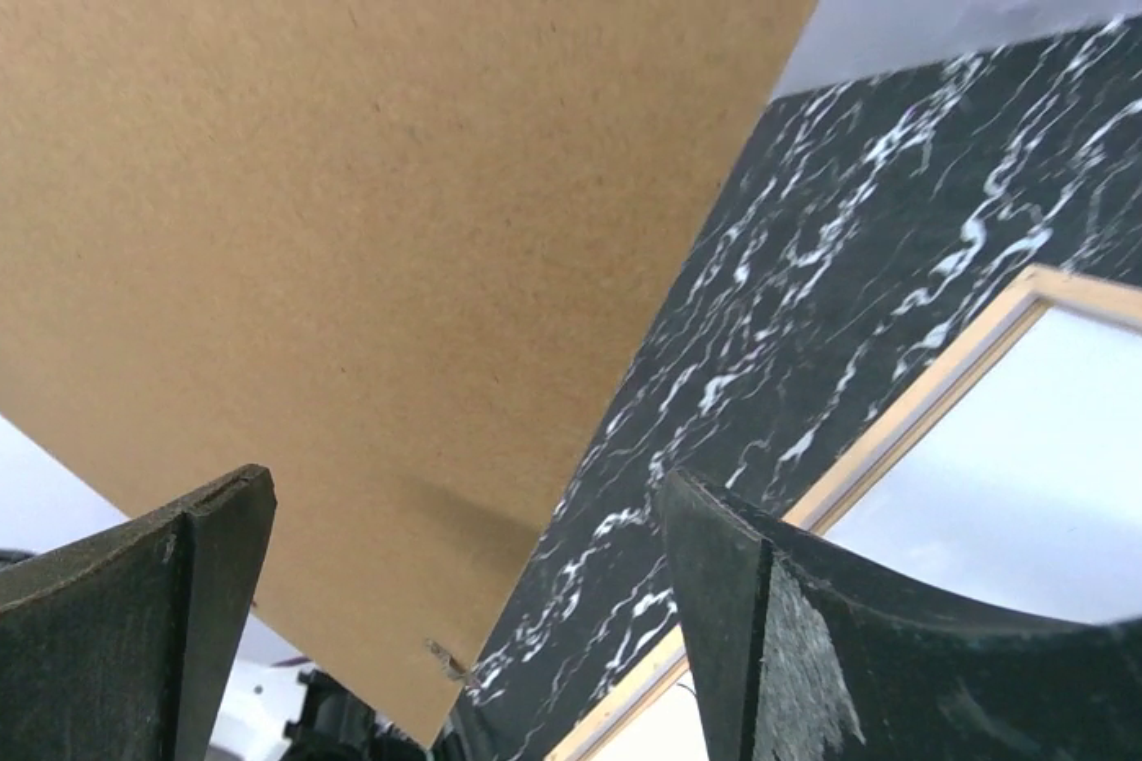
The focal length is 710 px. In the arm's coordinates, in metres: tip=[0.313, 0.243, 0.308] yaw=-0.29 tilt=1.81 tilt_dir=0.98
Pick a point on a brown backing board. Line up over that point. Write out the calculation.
Brown backing board: pixel (288, 229)
Where the gripper would land: (468, 487)
Gap right in the image ≈ 0.016 m (measured parallel to the ground, though from here the point appears left of the landing spot)
Gap up in the image ≈ 0.015 m
Image right, in the arm's axes = (cos(yaw), sin(yaw)) = (cos(-0.29), sin(-0.29)) = (0.958, -0.286)
Image up, in the arm's axes = (-sin(yaw), cos(yaw)) = (0.286, 0.958)
Move = gap right × image right + gap up × image up = 0.016 × (0.958, -0.286) + 0.015 × (0.286, 0.958) = (0.020, 0.010) m
New position = tip + move = (0.313, 0.243) + (0.020, 0.010) = (0.333, 0.253) m
Length of the move = √(0.020² + 0.010²) = 0.022 m
Already lined up (within 0.02 m)? 0.022 ≥ 0.02, so no
